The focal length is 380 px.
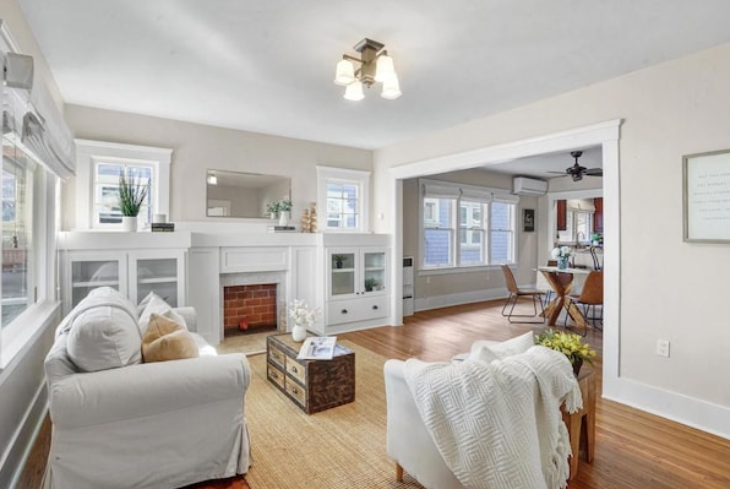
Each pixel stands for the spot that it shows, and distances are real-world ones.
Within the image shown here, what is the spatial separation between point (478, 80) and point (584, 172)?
119 inches

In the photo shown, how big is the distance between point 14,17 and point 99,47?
570 millimetres

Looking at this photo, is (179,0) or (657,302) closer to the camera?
(179,0)

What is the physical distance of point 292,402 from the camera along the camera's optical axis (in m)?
2.88

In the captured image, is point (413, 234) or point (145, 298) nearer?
point (145, 298)

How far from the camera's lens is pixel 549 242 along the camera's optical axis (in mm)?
8210

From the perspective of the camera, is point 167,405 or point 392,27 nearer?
point 167,405

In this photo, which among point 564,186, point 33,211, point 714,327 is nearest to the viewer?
point 714,327

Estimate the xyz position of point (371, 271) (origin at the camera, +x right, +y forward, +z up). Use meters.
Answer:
(0.10, 5.28, -0.37)

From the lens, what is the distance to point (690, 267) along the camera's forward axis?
2.58m

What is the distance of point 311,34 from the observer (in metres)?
2.36

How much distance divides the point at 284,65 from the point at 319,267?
2.62 m

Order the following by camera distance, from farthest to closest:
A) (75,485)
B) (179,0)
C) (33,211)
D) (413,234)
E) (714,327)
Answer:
(413,234), (33,211), (714,327), (179,0), (75,485)

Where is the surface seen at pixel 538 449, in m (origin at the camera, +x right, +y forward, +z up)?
(0.68, 1.48, -0.80)

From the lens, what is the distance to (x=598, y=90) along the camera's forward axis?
305cm

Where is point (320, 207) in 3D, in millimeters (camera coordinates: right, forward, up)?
(-601, 5105, 495)

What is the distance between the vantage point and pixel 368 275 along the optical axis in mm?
5251

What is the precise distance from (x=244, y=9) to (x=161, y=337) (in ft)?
6.13

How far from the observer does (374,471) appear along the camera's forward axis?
2.07m

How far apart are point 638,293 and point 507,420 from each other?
2.09 meters

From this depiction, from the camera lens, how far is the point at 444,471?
166 cm

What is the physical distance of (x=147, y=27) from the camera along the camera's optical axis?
231cm

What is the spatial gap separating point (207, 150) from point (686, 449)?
15.9 feet
